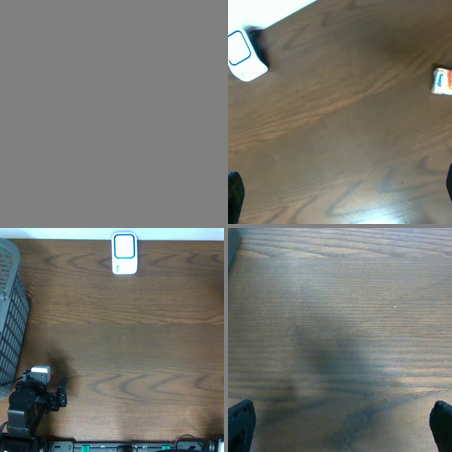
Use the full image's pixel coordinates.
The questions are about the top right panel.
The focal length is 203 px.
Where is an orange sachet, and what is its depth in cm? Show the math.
Position in the image: (451, 81)
Opposite edges: (450, 95), (451, 70)
Size in the image = sqrt((451 - 450)^2 + (95 - 70)^2) = 25 px
Physical size: about 5.5 cm
Distance from the camera = focal length * physical size / size in the image = 203 * 5.5 / 25 = 44.7 cm
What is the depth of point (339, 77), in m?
0.54
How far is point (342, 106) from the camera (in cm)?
52.1
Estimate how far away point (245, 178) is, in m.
0.55
